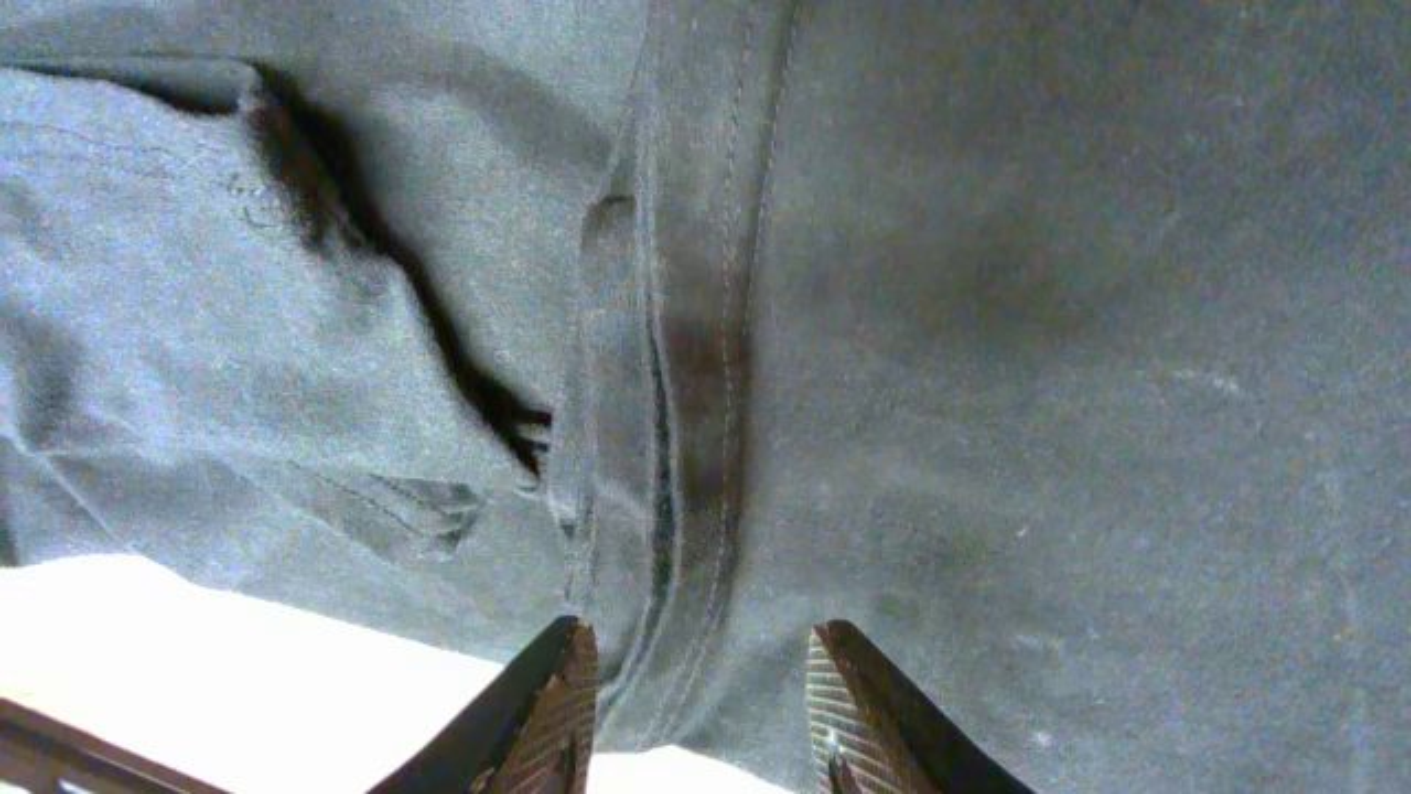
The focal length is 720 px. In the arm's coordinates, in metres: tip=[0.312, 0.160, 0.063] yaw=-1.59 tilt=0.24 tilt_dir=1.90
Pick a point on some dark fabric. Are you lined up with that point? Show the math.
Dark fabric: pixel (929, 274)
Spot straight below the gripper: (759, 446)
Offset right in the image ≈ 0.026 m
Offset up in the image ≈ 0.037 m
Image right, in the arm's axes = (cos(yaw), sin(yaw)) = (cos(-1.59), sin(-1.59)) = (-0.019, -1.000)
Image up, in the arm's axes = (-sin(yaw), cos(yaw)) = (1.000, -0.019)
Move = offset right × image right + offset up × image up = 0.026 × (-0.019, -1.000) + 0.037 × (1.000, -0.019) = (0.037, -0.027) m
Goal = tip + move = (0.312, 0.160) + (0.037, -0.027) = (0.349, 0.133) m
Length of the move = √(0.037² + (-0.027)²) = 0.046 m
Lined up (within 0.02 m)? 0.046 ≥ 0.02, so no
